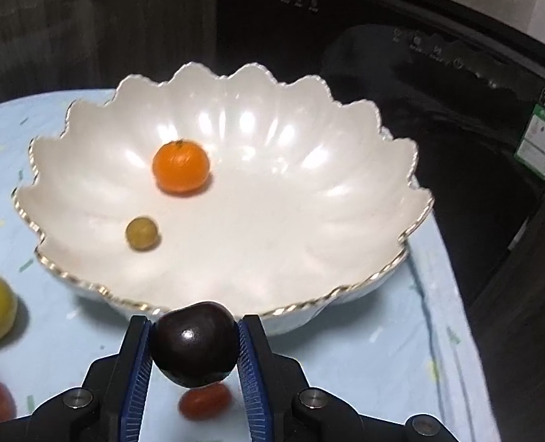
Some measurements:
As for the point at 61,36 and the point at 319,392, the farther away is the point at 61,36.
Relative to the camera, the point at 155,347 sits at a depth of 10 centimeters.
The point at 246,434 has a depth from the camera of 18 centimeters.
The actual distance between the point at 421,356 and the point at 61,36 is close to 63 centimeters.
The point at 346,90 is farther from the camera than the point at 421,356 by 28 centimeters.
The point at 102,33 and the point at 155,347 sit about 60 centimeters from each other.
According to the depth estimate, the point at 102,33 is 53 centimeters from the camera.
